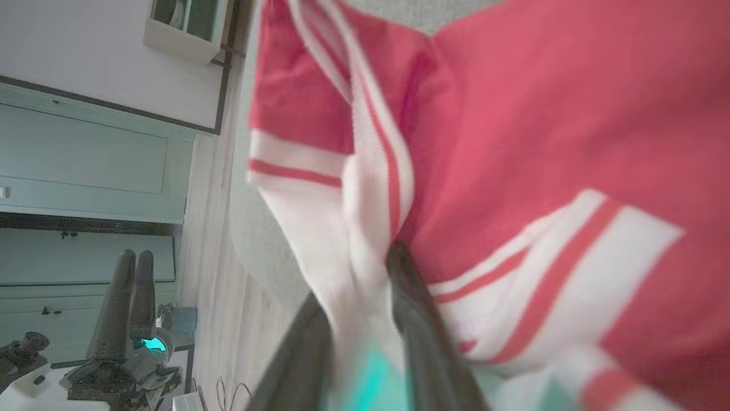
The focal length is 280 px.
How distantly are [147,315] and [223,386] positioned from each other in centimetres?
175.7

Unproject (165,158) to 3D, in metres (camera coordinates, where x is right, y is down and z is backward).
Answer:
(-1.856, -0.647, -2.566)

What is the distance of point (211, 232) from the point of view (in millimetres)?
2041

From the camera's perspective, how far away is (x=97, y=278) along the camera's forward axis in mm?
2599

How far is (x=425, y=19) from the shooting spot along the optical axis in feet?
0.419

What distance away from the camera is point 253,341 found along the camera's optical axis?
52.63 inches

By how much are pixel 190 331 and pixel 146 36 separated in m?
2.037

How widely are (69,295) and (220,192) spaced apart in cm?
198.6

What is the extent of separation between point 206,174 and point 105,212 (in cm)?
103.5

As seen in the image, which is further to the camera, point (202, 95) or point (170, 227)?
point (170, 227)

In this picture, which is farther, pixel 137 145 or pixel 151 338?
pixel 137 145

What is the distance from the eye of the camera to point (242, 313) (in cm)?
145.8

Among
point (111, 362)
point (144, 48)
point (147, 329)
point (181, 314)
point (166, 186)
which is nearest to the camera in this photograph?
point (111, 362)

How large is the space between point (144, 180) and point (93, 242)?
83.9cm

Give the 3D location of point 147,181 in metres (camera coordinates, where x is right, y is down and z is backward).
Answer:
(-1.992, -0.429, -2.525)

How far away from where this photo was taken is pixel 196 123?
1869 mm

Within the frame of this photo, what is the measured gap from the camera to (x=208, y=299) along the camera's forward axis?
6.599 feet

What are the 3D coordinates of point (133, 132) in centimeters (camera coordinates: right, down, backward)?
(-200.4, -83.1, -237.0)

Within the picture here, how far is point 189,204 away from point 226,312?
1.551 metres

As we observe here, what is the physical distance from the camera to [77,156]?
2.170m

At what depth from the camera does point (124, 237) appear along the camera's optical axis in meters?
2.757

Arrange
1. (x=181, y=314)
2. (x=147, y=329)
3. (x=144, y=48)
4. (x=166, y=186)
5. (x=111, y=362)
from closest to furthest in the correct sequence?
(x=111, y=362) → (x=147, y=329) → (x=144, y=48) → (x=181, y=314) → (x=166, y=186)

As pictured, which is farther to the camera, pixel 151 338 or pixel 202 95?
pixel 202 95
